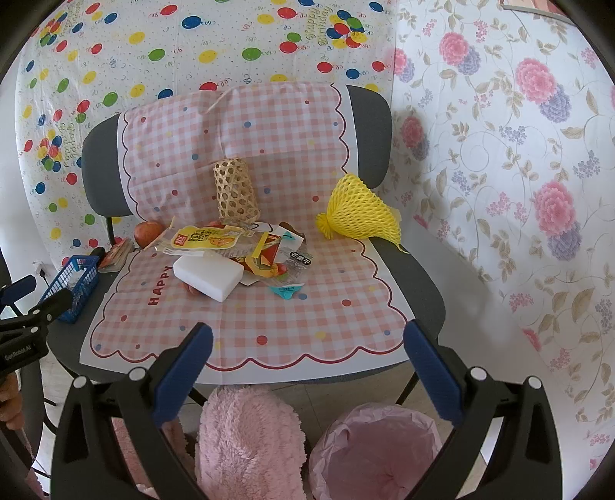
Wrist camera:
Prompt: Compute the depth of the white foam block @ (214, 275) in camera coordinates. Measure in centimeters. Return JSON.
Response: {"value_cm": 34.5}

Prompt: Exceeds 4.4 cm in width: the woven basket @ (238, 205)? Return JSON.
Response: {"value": true}

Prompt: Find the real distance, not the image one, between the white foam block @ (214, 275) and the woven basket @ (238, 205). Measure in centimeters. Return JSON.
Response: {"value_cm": 16.6}

